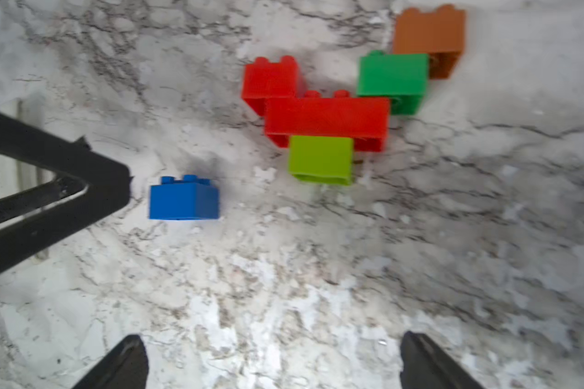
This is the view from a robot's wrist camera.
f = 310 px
What's the distance between the gripper's fingertips and the blue brick at 198,197?

The blue brick at 198,197 is 102 millimeters away.

What's the distance between the gripper's fingertips and the lime green brick at 320,157?

The lime green brick at 320,157 is 91 millimeters away.

